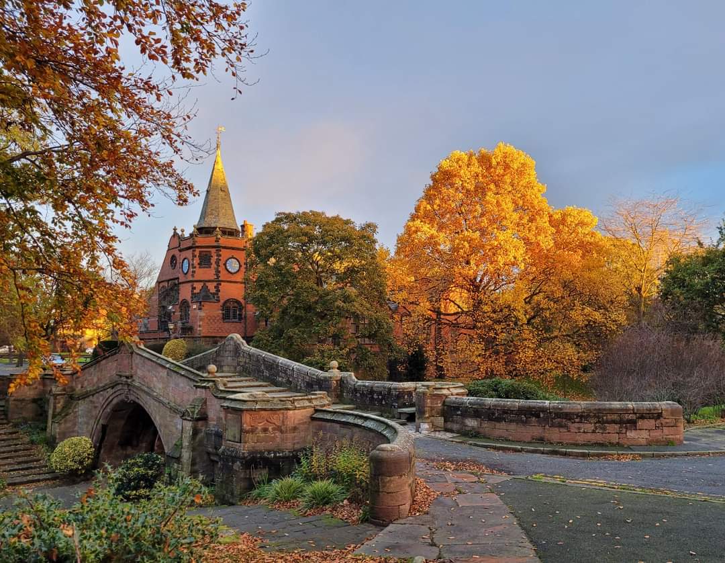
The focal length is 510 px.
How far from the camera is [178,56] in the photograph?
6035 millimetres

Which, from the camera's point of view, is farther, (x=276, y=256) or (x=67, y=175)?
(x=276, y=256)

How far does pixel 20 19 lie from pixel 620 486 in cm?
969

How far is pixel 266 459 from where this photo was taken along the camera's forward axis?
11.1m

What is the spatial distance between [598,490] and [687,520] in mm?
1419

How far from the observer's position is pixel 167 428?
1642 centimetres

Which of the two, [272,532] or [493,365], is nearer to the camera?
[272,532]

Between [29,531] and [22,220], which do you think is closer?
[29,531]

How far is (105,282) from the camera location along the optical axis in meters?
7.51

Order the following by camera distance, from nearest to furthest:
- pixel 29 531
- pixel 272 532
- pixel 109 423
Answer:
pixel 29 531, pixel 272 532, pixel 109 423

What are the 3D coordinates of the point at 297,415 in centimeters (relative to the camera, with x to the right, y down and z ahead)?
(-145, 297, 1123)

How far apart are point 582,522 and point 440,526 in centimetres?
157

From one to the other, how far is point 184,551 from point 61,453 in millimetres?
19534

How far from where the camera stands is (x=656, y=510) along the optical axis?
5.98m

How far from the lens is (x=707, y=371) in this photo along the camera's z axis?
16.7 m

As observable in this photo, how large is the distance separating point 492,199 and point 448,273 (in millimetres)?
3597

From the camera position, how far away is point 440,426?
12141 mm

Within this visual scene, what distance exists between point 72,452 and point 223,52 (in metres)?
19.1

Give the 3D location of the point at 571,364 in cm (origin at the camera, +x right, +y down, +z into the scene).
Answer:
(877, 348, 2122)

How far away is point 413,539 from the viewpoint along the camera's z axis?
527 centimetres

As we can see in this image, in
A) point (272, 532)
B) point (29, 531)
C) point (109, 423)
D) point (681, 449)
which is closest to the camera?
point (29, 531)

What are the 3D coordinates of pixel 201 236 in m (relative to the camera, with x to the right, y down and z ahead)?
(-13.40, -3.71, 42.00)

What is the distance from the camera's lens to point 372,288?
79.6ft
